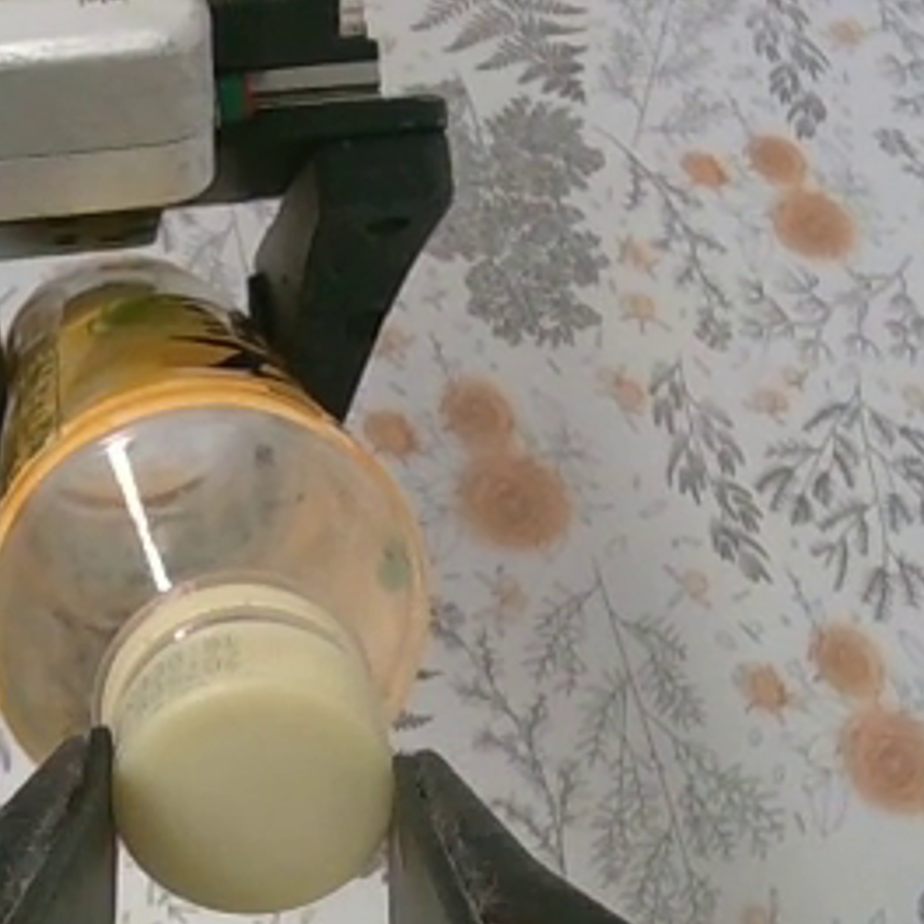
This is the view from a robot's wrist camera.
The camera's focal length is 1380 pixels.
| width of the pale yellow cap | 3cm |
